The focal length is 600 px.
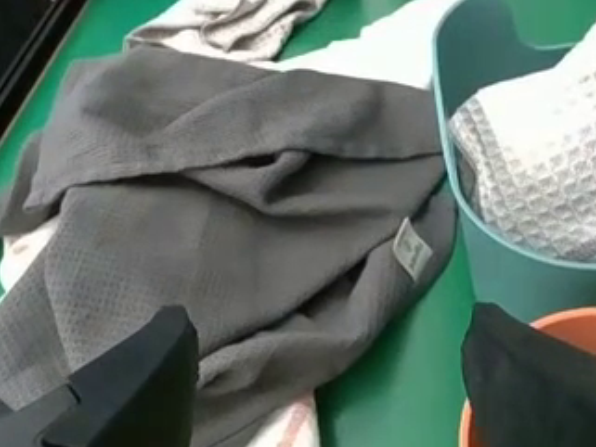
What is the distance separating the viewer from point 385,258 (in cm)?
33.8

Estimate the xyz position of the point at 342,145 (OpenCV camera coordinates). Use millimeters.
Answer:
(27, -49, 379)

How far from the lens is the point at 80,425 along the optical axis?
0.063 meters

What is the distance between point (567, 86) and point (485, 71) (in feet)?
0.327

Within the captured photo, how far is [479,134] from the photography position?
28.3 cm

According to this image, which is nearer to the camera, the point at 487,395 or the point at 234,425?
the point at 487,395

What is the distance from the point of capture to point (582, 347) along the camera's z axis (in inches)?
8.34

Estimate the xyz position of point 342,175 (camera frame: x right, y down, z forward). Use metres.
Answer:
(0.027, -0.030, 0.374)

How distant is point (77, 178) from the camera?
34.9 centimetres

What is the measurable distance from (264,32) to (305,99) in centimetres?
15.5

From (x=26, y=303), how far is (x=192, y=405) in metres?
0.234

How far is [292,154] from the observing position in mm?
362

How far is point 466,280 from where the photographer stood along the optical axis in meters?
0.351

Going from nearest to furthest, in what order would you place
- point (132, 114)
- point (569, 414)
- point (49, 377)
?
point (569, 414) → point (49, 377) → point (132, 114)

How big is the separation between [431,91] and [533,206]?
0.177 metres

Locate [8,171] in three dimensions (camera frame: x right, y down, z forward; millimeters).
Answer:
(-244, -44, 496)

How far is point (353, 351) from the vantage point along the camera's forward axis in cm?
30.3

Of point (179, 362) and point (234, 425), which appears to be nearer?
point (179, 362)

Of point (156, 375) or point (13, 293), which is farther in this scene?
point (13, 293)

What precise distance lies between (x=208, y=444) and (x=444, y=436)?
0.117 meters

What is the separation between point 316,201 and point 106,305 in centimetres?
13.7

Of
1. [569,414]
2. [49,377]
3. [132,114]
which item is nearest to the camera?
[569,414]

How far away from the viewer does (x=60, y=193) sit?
0.349 metres
